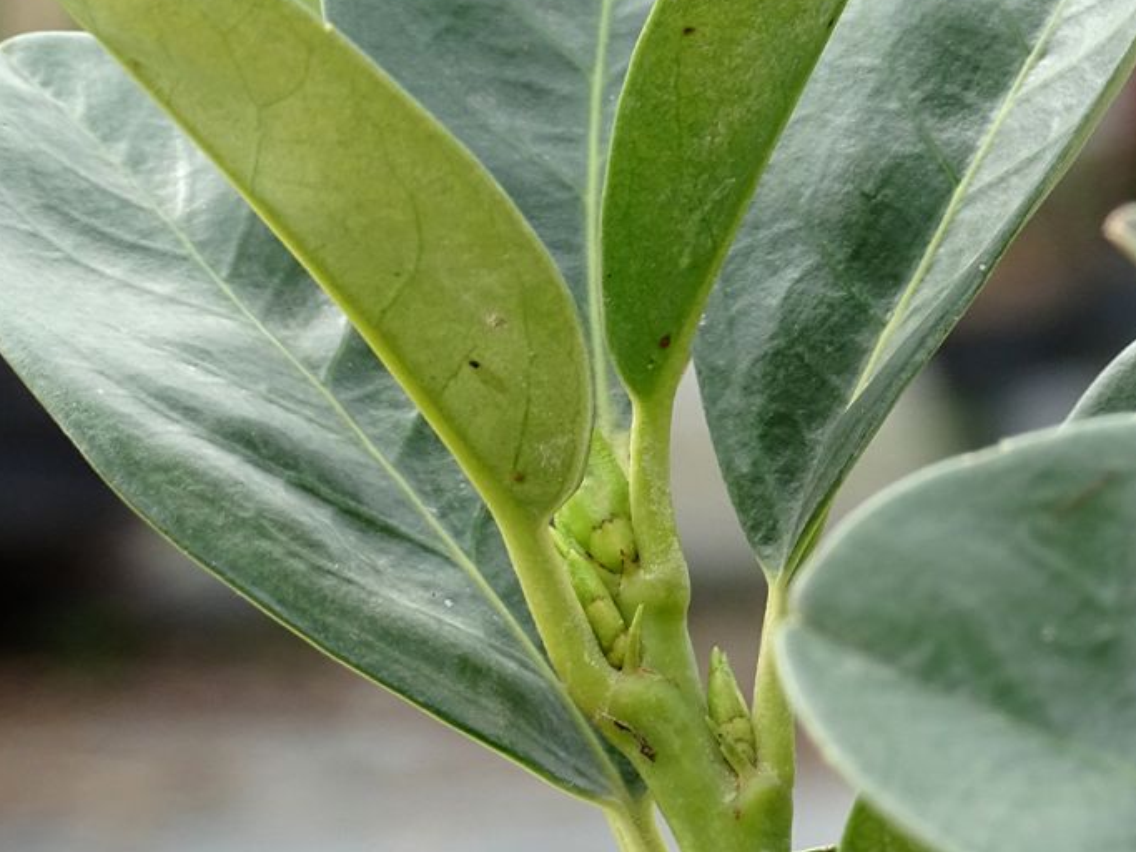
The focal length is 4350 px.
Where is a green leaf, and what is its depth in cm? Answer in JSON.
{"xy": [978, 64], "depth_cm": 26.8}
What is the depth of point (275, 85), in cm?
22.4
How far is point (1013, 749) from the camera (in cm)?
20.1
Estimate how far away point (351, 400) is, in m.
0.274
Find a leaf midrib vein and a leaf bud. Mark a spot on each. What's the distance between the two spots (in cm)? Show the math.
Leaf midrib vein: pixel (331, 400), depth ≈ 27.4 cm
Leaf bud: pixel (730, 716), depth ≈ 25.3 cm
Gap in the image plane ≈ 3.0 cm
Depth gap = 27.4 − 25.3 = 2.1 cm
Total distance = √(gap in the image plane² + depth gap²) = √(3.0² + 2.1²) = 3.7 cm
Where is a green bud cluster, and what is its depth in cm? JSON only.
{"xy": [602, 554], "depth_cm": 25.5}
